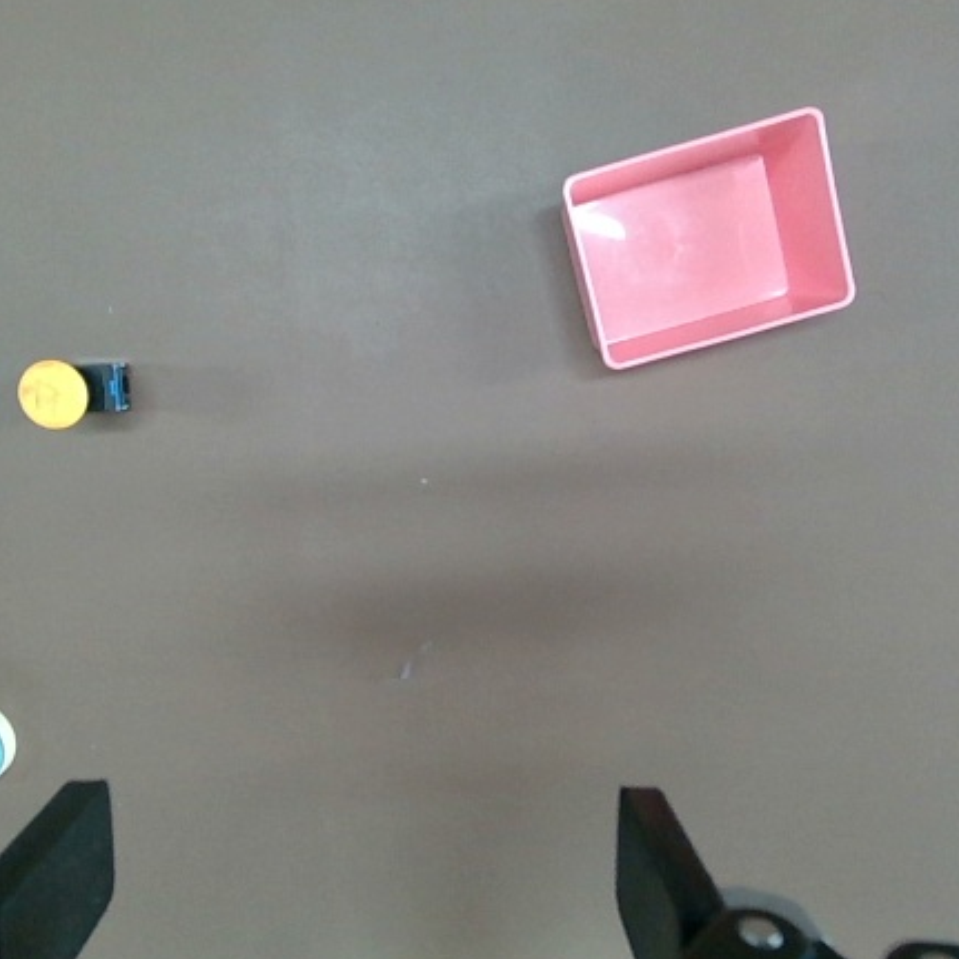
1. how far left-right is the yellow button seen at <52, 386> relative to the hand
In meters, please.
Left by 0.198 m.
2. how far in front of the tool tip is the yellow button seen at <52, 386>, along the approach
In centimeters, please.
~33.0 cm.
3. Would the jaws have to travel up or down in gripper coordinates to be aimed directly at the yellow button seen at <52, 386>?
Up.
